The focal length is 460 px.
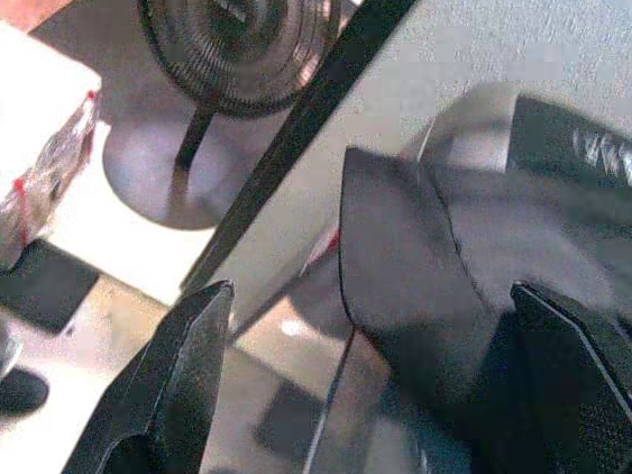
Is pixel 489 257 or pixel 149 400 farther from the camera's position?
pixel 489 257

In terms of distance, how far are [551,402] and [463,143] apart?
0.176 m

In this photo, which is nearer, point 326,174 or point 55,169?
point 326,174

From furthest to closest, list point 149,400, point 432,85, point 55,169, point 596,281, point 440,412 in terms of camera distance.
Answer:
point 55,169 > point 432,85 > point 596,281 > point 440,412 > point 149,400

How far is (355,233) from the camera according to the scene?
0.148 meters

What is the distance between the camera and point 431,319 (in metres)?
0.120

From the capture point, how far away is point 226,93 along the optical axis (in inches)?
28.14

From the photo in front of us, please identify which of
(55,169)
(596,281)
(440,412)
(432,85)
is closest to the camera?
(440,412)

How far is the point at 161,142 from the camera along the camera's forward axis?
108.2 cm

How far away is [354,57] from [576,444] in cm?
38.8

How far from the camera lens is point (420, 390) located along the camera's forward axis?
0.378ft

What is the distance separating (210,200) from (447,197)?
0.993m

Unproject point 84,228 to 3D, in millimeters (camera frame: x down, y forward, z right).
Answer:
(-16, 868, -437)

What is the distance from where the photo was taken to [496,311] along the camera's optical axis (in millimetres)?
115

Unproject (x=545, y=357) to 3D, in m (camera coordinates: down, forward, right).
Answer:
(0.026, 0.095, 0.049)

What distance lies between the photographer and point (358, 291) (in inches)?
4.96

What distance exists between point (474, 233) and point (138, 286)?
82.7 cm

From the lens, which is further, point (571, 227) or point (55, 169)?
point (55, 169)

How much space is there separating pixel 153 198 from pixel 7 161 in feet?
1.182

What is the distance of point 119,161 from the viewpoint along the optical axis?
39.64 inches

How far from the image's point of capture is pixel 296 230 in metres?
0.595

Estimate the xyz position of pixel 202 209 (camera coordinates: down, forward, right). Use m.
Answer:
(-0.066, 1.092, -0.271)

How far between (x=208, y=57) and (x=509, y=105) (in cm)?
55.8
